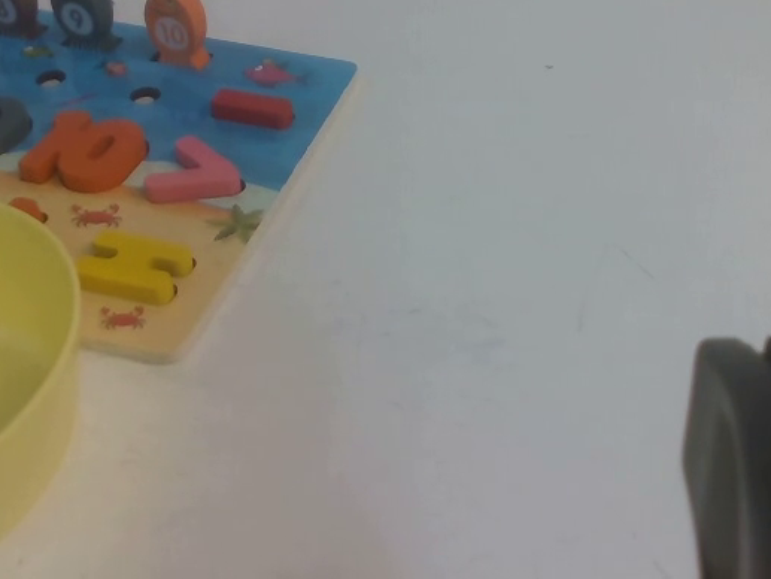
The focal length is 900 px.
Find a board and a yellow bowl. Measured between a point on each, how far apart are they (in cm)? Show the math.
Board: at (111, 79), depth ≈ 39.7 cm
Yellow bowl: at (11, 272), depth ≈ 28.0 cm
Difference across the image ≈ 7.9 cm
Depth difference = 39.7 - 28.0 = 11.7 cm
Total distance = √(difference across the image² + depth difference²) = √(7.9² + 11.7²) = 14.1 cm
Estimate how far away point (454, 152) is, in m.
0.37
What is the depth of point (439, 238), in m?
0.33
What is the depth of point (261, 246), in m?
0.33
